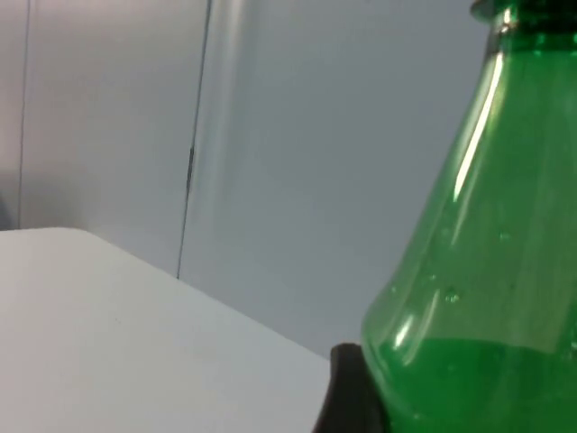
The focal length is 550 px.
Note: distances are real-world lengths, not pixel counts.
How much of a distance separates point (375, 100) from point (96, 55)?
399mm

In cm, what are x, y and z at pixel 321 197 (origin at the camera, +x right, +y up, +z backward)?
(2.8, 2.9, -45.1)

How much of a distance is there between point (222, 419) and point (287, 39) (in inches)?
11.99

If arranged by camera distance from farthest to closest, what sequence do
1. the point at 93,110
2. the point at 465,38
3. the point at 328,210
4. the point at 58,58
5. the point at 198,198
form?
the point at 58,58 → the point at 93,110 → the point at 198,198 → the point at 328,210 → the point at 465,38

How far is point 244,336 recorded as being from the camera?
0.477 m

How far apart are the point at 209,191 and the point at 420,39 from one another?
251mm

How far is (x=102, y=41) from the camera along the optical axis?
64.6cm

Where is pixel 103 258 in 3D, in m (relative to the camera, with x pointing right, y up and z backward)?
(-0.204, -0.029, -0.613)

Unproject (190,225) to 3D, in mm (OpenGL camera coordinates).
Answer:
(-100, 7, -567)

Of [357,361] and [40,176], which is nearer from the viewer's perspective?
[357,361]

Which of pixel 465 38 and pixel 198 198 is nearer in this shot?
pixel 465 38

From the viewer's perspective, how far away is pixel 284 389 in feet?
1.320

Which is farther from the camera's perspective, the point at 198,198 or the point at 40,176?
the point at 40,176

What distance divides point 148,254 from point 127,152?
0.393ft

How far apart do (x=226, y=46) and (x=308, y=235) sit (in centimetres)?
19.5

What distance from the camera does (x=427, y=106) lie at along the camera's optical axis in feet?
1.256

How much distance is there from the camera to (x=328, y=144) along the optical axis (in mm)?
442

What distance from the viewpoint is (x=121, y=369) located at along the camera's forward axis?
15.46 inches

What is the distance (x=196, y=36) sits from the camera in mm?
536

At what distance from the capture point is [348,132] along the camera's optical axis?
0.428m

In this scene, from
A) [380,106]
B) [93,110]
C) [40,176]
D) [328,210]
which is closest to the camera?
[380,106]

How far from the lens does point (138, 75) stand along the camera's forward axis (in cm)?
60.5

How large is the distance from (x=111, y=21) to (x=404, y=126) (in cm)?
40.4
